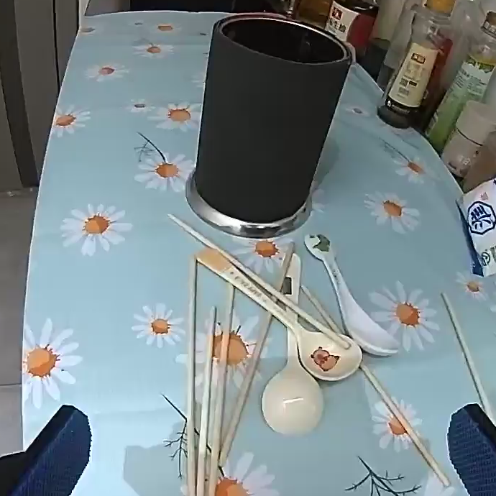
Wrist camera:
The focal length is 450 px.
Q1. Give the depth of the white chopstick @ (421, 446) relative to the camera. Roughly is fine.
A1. 12 inches

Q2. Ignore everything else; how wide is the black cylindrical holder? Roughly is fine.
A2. 4 inches

